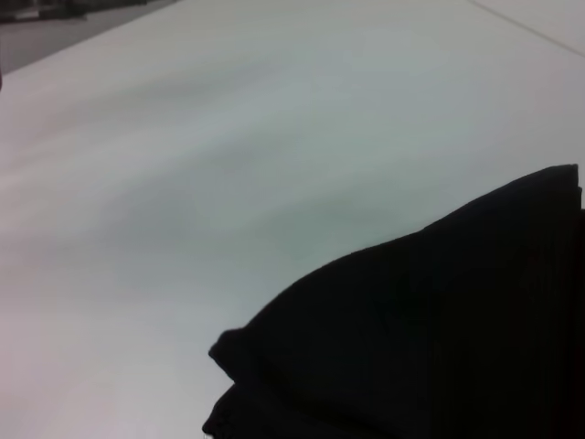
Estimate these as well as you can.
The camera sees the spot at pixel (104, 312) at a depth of 35.3 centimetres.
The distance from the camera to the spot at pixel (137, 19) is 62.8 centimetres.
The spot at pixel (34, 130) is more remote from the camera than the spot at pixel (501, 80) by 8.0 centimetres.
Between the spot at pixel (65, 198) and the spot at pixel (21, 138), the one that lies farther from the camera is the spot at pixel (21, 138).
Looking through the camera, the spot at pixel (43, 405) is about 31.6 centimetres away.
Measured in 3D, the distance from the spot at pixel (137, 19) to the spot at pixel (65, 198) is 28.2 centimetres.
